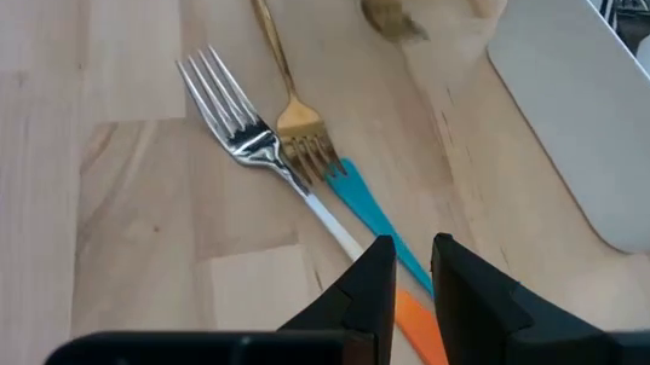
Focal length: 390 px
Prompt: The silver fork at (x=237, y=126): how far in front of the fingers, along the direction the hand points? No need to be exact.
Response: It's 11 cm.

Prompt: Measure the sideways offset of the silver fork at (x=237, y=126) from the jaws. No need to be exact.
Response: Looks like 9 cm to the left.

